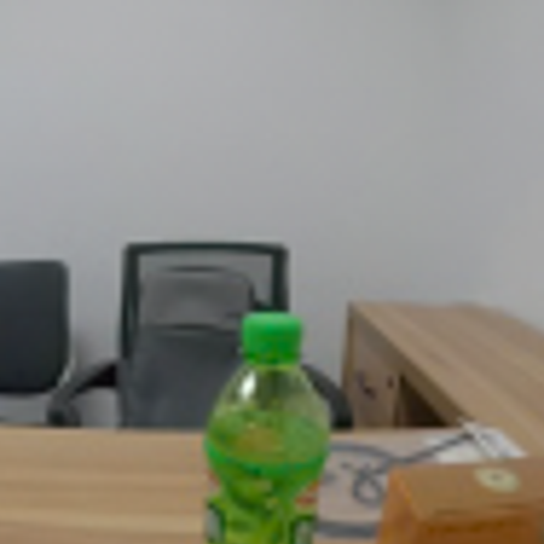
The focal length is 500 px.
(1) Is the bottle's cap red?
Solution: No, the bottle's cap is green.
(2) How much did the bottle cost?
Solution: The photo can't show what the bottle cost.
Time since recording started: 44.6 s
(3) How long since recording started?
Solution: 44.6 s
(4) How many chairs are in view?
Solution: Two chairs.
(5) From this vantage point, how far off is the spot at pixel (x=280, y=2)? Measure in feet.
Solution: 5 ft
